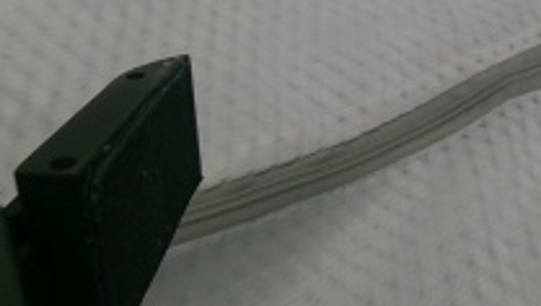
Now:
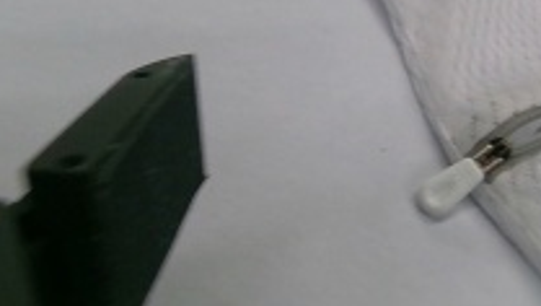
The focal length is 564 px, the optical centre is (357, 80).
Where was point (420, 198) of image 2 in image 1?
out of view
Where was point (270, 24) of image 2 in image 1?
out of view
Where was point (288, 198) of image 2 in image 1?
out of view
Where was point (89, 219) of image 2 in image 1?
on the gripper
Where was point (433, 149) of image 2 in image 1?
out of view
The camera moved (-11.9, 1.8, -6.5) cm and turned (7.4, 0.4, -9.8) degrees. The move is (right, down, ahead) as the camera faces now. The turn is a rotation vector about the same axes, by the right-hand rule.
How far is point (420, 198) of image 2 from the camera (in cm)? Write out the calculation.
Match in image 1: out of view, so can't triangulate
Estimated depth ≈ 16.8 cm
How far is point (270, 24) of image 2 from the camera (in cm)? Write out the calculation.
Match in image 1: out of view, so can't triangulate
Estimated depth ≈ 19.0 cm
